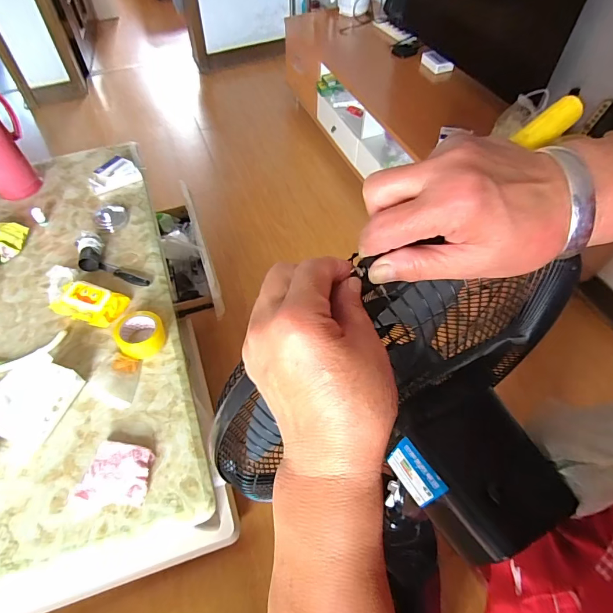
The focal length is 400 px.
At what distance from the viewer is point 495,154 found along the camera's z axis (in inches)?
8.91

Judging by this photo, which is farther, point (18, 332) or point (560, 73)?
point (560, 73)

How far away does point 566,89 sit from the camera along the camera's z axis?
1.340 metres

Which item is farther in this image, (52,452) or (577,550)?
(52,452)

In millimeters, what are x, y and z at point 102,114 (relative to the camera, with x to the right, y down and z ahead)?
(-1247, -1164, 2436)

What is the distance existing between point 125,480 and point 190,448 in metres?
0.130

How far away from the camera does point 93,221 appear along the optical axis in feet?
3.797

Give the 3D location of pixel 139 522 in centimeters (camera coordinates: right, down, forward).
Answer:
(-30.3, 39.3, 68.8)

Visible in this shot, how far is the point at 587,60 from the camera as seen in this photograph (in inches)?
52.99

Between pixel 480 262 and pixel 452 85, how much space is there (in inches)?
71.19

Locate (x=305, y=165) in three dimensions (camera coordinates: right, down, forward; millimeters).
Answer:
(-8, -722, 2113)

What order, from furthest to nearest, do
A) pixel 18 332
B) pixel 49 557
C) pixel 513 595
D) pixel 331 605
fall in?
pixel 18 332 > pixel 49 557 > pixel 513 595 > pixel 331 605

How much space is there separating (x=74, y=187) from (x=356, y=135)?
3.994ft

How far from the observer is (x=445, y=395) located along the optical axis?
379 mm

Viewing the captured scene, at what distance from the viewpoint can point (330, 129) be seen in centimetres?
197.0

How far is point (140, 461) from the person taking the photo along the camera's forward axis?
2.401 feet

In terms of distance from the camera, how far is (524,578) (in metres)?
0.365

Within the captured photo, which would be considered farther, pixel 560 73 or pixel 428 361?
pixel 560 73

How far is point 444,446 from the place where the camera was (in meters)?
0.355

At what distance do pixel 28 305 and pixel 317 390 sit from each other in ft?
3.467

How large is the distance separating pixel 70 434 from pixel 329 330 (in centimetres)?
80.9

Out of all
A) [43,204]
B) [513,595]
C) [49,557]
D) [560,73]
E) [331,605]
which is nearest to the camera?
[331,605]

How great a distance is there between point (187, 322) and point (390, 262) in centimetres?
117.0
